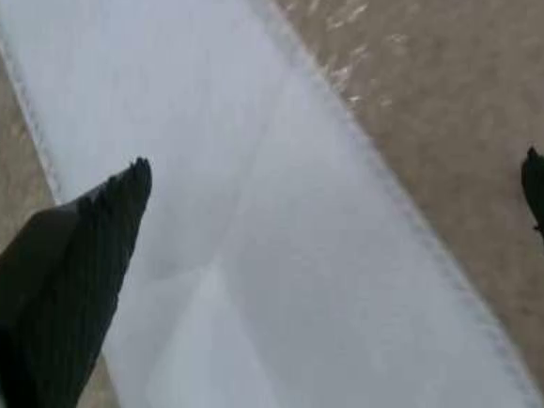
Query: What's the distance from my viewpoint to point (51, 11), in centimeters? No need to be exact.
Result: 19 cm.
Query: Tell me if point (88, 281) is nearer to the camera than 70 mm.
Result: Nope.
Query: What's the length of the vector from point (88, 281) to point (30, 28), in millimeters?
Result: 136 mm.
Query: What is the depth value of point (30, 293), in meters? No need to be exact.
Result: 0.08 m.
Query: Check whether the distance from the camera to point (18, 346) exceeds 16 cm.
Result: Nope.
